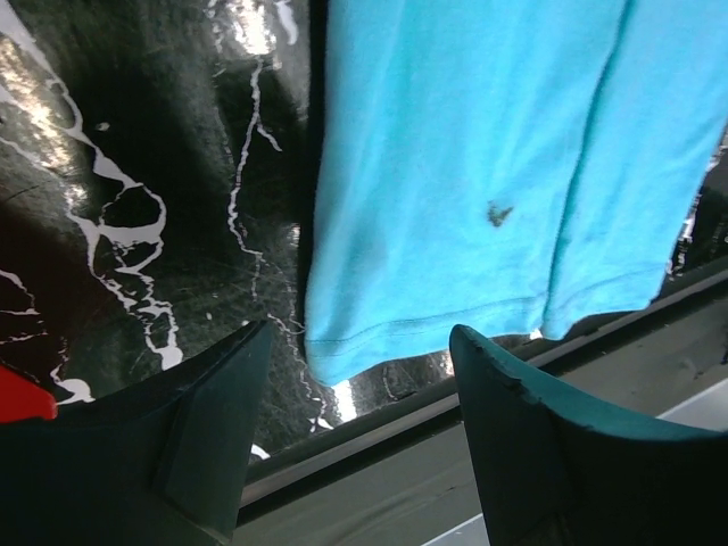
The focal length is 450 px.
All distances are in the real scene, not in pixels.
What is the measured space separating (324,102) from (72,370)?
0.413ft

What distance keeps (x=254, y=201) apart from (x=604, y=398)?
0.302 metres

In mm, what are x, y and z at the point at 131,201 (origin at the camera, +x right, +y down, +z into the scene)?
(-71, -23, 133)

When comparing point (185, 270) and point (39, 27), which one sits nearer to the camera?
point (39, 27)

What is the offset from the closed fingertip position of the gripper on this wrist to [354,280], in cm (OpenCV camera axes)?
(-0.3, -1.8, 2.5)

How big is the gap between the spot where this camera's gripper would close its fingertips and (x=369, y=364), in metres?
0.051

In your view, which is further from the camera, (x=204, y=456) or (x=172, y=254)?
(x=172, y=254)

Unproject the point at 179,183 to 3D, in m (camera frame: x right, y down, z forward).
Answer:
(-0.058, -0.029, 0.136)

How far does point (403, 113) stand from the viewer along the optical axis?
0.498 ft

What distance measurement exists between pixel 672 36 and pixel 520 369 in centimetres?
16.6

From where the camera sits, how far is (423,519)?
0.307m

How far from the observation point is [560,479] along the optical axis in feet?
0.228

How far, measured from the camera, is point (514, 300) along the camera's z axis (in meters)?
0.217

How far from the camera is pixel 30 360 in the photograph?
145 mm

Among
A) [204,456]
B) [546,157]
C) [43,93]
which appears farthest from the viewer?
[546,157]

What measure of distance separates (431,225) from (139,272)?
0.108 meters

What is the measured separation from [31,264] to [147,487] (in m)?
0.098

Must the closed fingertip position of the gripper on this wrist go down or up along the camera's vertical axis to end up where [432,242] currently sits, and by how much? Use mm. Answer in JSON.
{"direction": "up", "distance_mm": 33}

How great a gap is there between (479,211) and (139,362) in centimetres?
14.5

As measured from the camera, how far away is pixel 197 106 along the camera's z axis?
128mm

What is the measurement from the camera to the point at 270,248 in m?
0.160

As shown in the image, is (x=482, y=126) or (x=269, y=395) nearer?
(x=482, y=126)

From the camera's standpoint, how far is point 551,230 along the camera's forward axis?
0.680ft

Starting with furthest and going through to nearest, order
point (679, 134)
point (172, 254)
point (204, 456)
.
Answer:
point (679, 134), point (172, 254), point (204, 456)

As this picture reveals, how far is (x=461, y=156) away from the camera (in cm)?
16.9

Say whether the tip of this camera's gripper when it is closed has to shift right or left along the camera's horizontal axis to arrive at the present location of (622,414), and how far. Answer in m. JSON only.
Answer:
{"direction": "right", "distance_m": 0.048}

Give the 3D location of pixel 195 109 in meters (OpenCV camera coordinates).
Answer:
(-0.050, -0.049, 0.128)
